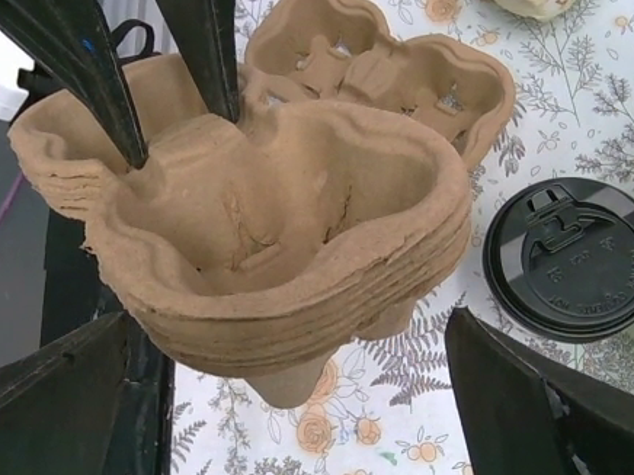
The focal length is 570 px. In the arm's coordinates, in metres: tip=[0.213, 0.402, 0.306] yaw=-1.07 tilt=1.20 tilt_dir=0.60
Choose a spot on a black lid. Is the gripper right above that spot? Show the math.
Black lid: at (575, 262)
Spot straight below the gripper: (287, 326)
Gap right in the image: about 0.109 m
Gap up in the image: about 0.060 m
Image right, in the arm's axes = (cos(yaw), sin(yaw)) = (cos(-1.07), sin(-1.07)) = (0.480, -0.877)
Image up, in the arm's axes = (-sin(yaw), cos(yaw)) = (0.877, 0.480)
Move = gap right * image right + gap up * image up = 0.109 * (0.480, -0.877) + 0.060 * (0.877, 0.480) = (0.105, -0.067) m
Goal = tip + move = (0.213, 0.402) + (0.105, -0.067) = (0.318, 0.335) m
Distance to move = sqrt(0.105^2 + (-0.067)^2) = 0.125 m
Lined up (within 0.02 m)? 0.125 >= 0.02, so no
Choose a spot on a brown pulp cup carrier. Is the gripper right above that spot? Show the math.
Brown pulp cup carrier: at (281, 236)
Spot straight below the gripper: (287, 326)
Gap right in the image: about -0.018 m
Gap up in the image: about 0.046 m
Image right, in the arm's axes = (cos(yaw), sin(yaw)) = (cos(-1.07), sin(-1.07)) = (0.480, -0.877)
Image up, in the arm's axes = (-sin(yaw), cos(yaw)) = (0.877, 0.480)
Move = gap right * image right + gap up * image up = -0.018 * (0.480, -0.877) + 0.046 * (0.877, 0.480) = (0.032, 0.038) m
Goal = tip + move = (0.213, 0.402) + (0.032, 0.038) = (0.245, 0.440) m
Distance to move = sqrt(0.032^2 + 0.038^2) = 0.050 m
Lined up (within 0.02 m)? 0.050 >= 0.02, so no
